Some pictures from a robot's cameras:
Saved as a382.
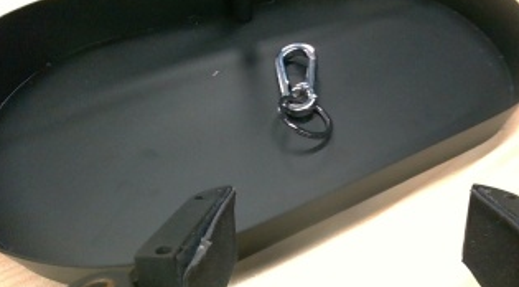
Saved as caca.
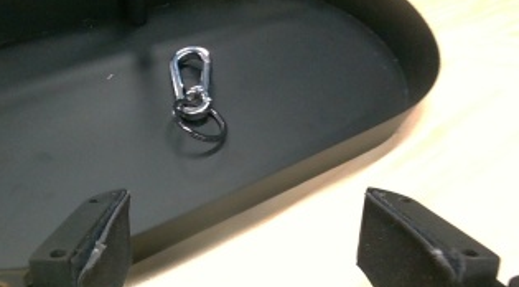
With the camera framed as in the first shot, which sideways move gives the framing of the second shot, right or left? right
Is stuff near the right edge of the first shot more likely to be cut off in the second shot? no
